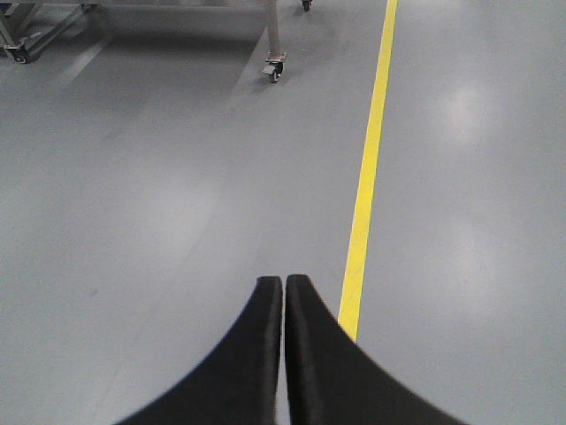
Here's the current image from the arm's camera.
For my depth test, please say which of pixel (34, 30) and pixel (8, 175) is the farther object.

pixel (34, 30)

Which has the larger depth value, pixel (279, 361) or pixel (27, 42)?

pixel (27, 42)

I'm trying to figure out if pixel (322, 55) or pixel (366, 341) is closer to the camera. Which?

pixel (366, 341)

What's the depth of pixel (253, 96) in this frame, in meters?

1.99

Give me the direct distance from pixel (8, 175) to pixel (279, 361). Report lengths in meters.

1.98

